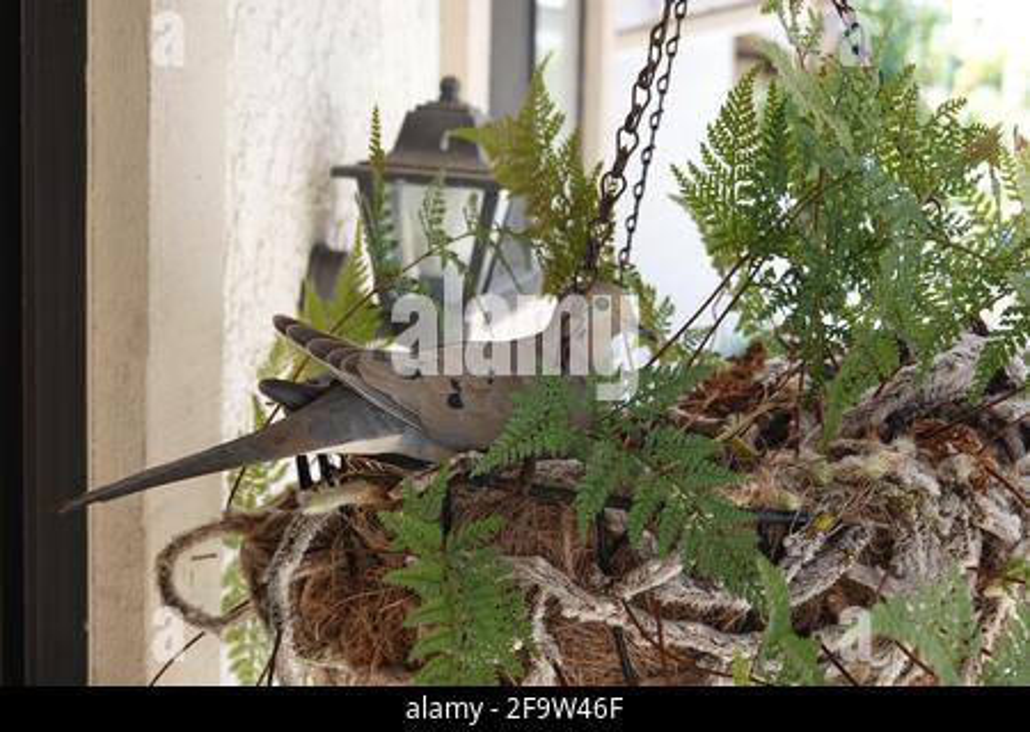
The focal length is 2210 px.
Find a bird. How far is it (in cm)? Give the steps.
Pixel: (392, 401)
Edges: (62, 511), (630, 323)
Apparent span = √((630 − 62)² + (511 − 323)²) = 598 px
Real span ≈ 28.3 cm
Distance = focal length × real span ÷ apparent span = 2210 × 28.3 ÷ 598 = 104.6 cm
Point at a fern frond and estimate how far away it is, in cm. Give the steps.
Pixel: (545, 184)
Edges: (534, 74), (573, 282)
Apparent span = √((573 − 534)² + (282 − 74)²) = 212 px
Real span ≈ 10.9 cm
Distance = focal length × real span ÷ apparent span = 2210 × 10.9 ÷ 212 = 113.6 cm
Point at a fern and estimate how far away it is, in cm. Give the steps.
Pixel: (639, 470)
Edges: (523, 392), (756, 550)
Apparent span = √((756 − 523)² + (550 − 392)²) = 282 px
Real span ≈ 12.3 cm
Distance = focal length × real span ÷ apparent span = 2210 × 12.3 ÷ 282 = 96.4 cm
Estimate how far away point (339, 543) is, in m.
1.060
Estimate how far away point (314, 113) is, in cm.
167.4
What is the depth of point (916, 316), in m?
1.007
